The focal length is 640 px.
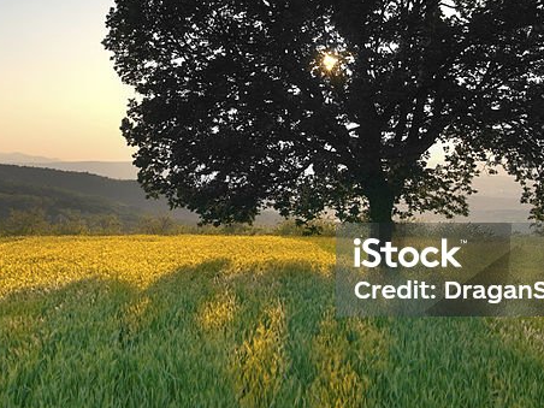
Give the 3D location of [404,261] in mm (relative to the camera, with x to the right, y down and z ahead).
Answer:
(4154, 1757, 21017)

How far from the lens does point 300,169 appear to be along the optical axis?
861 inches

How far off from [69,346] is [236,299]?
517 centimetres

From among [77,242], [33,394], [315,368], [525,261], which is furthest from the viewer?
[77,242]

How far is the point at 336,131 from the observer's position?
20.9 meters

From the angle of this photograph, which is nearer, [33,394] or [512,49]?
[33,394]

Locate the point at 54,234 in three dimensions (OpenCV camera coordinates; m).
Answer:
(-20.66, 2.81, 59.64)

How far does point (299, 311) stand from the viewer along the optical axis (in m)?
11.0

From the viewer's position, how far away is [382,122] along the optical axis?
21.2 meters

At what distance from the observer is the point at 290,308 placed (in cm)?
1123

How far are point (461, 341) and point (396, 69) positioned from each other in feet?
39.1

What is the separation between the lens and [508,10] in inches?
760

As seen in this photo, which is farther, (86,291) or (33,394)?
(86,291)

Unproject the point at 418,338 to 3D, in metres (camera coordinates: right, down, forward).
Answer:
(1.95, 1.78, 9.10)

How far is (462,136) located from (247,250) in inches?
458

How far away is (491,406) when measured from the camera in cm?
597

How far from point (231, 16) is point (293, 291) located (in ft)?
36.4

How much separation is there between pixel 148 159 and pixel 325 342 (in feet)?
47.1

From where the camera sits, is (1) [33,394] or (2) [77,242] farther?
(2) [77,242]

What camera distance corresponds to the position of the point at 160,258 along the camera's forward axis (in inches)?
956

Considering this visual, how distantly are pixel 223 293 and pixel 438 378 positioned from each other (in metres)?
6.84

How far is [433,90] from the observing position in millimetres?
20876

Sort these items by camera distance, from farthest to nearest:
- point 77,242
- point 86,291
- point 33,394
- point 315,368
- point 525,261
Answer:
point 77,242, point 525,261, point 86,291, point 315,368, point 33,394
